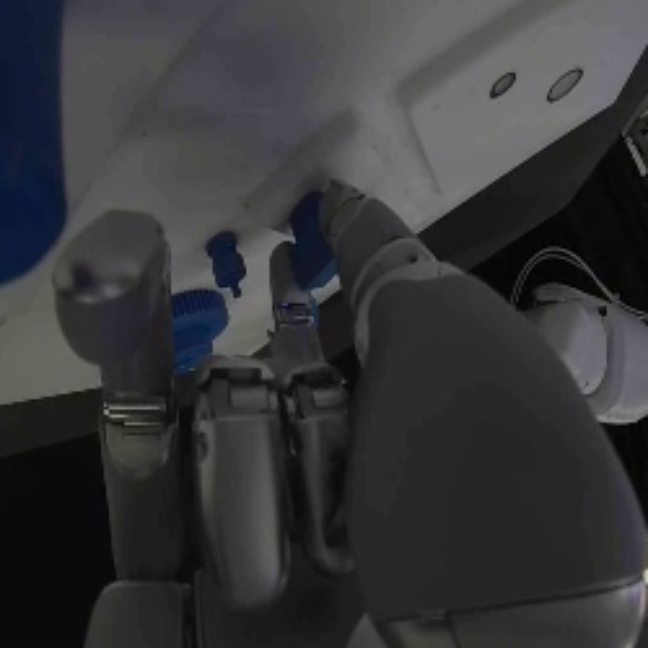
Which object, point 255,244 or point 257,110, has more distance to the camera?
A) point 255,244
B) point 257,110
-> A
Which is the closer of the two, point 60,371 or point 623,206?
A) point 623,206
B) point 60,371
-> B
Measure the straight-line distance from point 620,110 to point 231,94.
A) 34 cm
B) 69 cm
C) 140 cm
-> A
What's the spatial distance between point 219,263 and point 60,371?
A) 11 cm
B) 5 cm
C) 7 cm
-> A
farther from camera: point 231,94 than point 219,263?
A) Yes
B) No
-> B
